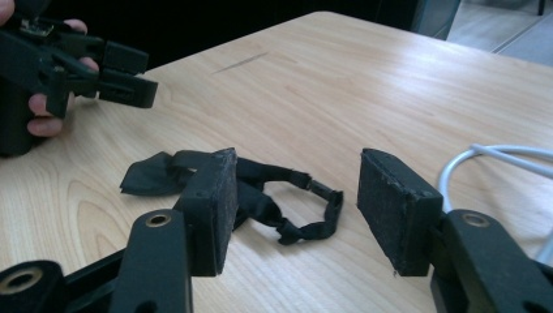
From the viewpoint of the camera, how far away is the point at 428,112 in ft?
0.891

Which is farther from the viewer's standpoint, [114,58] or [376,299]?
[114,58]

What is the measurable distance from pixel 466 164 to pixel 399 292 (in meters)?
0.124

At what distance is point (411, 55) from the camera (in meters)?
0.368

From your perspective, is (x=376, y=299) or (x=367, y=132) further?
(x=367, y=132)

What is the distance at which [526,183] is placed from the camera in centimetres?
20.2

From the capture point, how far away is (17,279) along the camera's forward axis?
0.173 ft

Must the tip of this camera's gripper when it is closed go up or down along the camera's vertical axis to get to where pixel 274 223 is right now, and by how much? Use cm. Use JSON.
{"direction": "down", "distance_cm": 3.3}

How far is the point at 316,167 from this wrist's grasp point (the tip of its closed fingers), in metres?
0.115

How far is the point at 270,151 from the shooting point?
0.790 ft

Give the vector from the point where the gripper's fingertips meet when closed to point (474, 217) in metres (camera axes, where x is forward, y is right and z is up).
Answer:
(-0.045, 0.039, -0.008)

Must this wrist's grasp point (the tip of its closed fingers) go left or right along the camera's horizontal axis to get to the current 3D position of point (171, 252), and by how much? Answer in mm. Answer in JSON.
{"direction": "left", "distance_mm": 30}

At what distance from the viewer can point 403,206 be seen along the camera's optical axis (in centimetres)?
7.2

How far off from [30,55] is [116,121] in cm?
9.9

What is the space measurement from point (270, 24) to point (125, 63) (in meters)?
1.128

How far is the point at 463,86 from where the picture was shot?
305 millimetres

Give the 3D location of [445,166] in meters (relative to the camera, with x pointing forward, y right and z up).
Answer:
(0.218, 0.131, -0.008)

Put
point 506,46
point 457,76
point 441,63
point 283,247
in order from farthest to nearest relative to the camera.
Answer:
point 506,46 → point 441,63 → point 457,76 → point 283,247

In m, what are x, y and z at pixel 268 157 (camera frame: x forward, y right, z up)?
(0.235, -0.006, -0.001)

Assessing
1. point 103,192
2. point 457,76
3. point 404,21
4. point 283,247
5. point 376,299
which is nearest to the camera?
point 376,299

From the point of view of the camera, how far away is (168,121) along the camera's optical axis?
280 millimetres

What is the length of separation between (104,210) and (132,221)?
0.99 inches

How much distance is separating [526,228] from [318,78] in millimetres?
231

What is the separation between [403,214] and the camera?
0.073 meters

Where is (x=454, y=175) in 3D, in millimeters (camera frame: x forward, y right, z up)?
(211, 134, -14)

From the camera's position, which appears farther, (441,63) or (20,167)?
(441,63)

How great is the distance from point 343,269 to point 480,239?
0.370 ft
